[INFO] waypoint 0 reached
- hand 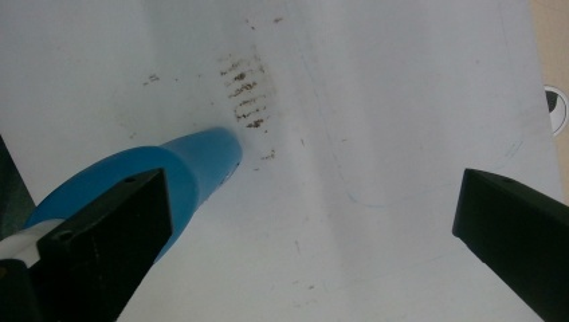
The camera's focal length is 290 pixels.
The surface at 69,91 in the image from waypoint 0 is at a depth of 274 millimeters.
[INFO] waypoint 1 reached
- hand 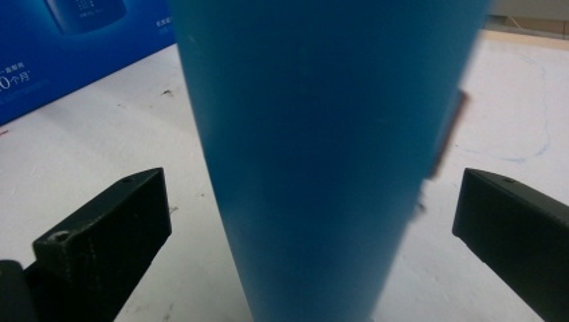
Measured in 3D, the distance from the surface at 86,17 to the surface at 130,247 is 290 millimeters.
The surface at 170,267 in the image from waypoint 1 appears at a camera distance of 147 millimeters.
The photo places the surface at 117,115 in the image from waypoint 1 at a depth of 252 millimeters.
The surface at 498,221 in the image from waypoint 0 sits 79 millimeters from the camera.
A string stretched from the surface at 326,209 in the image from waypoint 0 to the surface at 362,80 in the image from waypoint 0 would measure 128 millimeters.
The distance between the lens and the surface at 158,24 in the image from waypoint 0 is 262 millimeters.
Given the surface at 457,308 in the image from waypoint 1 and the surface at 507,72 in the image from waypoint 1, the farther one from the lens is the surface at 507,72 in the image from waypoint 1.
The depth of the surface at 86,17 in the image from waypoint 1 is 269 millimeters.
